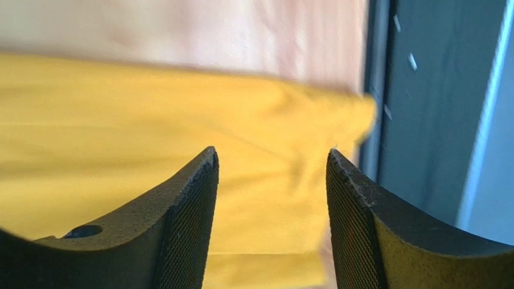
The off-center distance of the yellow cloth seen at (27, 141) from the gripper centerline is 5.1in to the left.
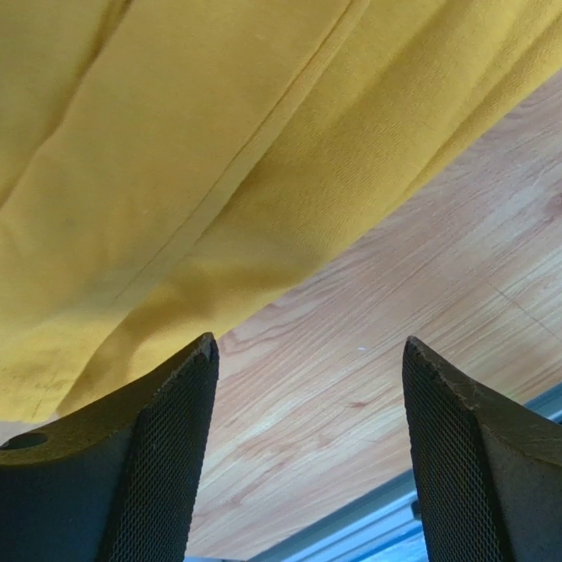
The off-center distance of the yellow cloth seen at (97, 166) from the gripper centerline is 2.1in to the left.
